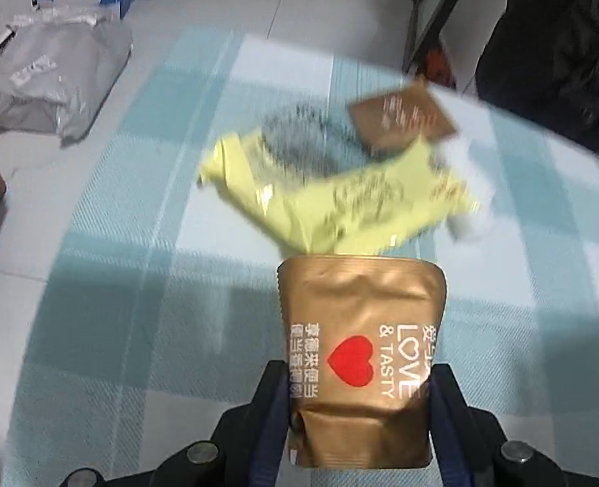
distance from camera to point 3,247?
59.5 cm.
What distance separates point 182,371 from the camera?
17.1 cm.
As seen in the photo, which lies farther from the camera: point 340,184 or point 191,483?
Point 340,184.
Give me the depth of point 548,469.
6.0 cm.
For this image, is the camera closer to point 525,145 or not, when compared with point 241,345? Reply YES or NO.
NO.
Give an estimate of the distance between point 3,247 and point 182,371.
64.3 cm.
